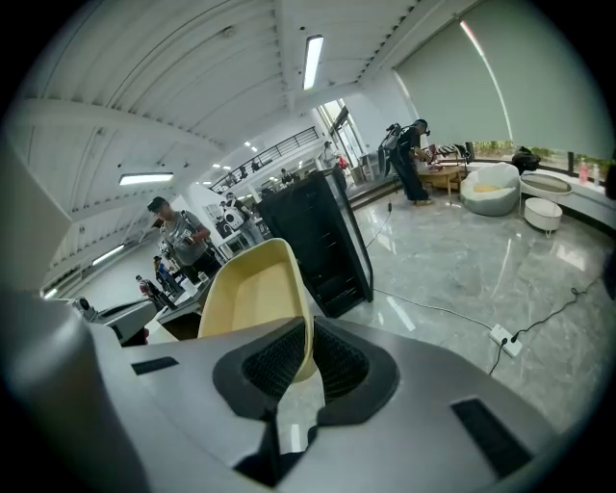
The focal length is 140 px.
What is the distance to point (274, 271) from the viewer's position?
19.7 centimetres

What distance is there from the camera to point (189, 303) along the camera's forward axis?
0.900 metres

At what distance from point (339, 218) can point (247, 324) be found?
76.9 cm

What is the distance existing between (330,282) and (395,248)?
0.904m

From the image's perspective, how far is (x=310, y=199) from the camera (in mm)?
862

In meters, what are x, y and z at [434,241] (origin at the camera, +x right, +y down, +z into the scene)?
(1.339, -0.046, 1.274)

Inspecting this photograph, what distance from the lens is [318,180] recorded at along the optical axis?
745 mm

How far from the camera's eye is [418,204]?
198.4 cm

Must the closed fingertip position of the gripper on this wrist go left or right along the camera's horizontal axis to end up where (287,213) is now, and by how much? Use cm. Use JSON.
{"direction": "left", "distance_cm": 12.4}

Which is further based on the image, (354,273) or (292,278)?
(354,273)

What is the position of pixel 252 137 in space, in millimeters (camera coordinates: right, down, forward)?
(-1383, -2653, 2952)

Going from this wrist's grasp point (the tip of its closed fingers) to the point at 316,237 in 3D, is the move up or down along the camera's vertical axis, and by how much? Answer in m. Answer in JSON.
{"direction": "up", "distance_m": 0.108}

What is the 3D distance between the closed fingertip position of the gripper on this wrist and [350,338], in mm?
46

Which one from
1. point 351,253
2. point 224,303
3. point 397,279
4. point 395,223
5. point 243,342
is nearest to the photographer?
point 243,342

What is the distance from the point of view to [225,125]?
217.9 centimetres

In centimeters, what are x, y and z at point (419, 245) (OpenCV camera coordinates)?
(119.3, -0.5, 136.2)

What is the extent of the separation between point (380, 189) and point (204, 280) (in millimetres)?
3876

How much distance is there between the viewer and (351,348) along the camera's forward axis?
0.214ft

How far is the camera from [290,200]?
821 mm

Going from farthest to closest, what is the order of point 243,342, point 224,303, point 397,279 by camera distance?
point 397,279, point 224,303, point 243,342

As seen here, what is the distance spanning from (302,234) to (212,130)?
3026 millimetres

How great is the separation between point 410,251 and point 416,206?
121.2 centimetres

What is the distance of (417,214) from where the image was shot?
1.865m

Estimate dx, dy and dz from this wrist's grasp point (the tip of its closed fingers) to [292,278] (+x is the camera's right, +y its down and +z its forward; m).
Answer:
(-0.014, -0.012, 0.070)

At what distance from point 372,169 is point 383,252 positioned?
3.098 m

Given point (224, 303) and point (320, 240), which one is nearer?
point (224, 303)

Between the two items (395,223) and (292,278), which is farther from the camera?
(395,223)
